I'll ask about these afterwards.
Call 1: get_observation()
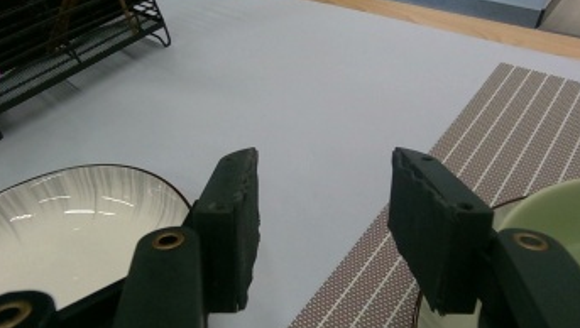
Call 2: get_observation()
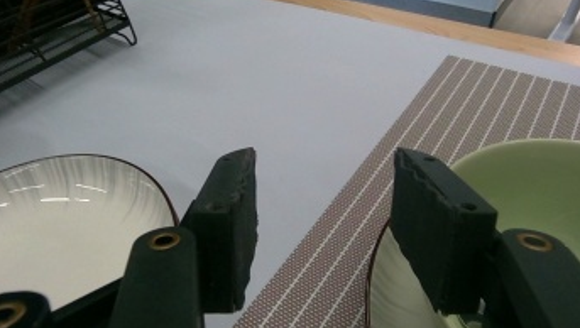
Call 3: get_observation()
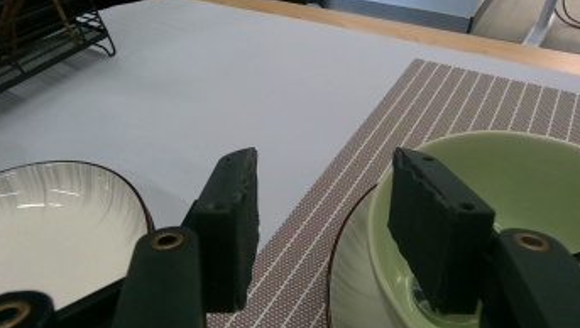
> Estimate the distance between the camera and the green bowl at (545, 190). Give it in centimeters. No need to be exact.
17
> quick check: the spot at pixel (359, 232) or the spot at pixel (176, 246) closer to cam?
spot at pixel (176, 246)
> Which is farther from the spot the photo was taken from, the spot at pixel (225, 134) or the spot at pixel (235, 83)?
spot at pixel (235, 83)
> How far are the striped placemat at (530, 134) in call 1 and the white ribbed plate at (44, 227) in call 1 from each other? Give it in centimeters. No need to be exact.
33
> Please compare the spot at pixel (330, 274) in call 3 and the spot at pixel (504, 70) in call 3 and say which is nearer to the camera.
spot at pixel (330, 274) in call 3
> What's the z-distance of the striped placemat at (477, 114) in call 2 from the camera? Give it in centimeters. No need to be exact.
28
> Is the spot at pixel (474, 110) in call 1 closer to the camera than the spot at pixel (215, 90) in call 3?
Yes.
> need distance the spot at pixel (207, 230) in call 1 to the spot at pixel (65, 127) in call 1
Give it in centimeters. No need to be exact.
32
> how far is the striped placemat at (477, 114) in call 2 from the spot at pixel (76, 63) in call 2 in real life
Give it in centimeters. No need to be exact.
41
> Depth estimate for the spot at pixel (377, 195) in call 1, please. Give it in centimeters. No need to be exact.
24
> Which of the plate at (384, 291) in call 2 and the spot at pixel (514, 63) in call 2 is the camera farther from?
spot at pixel (514, 63) in call 2
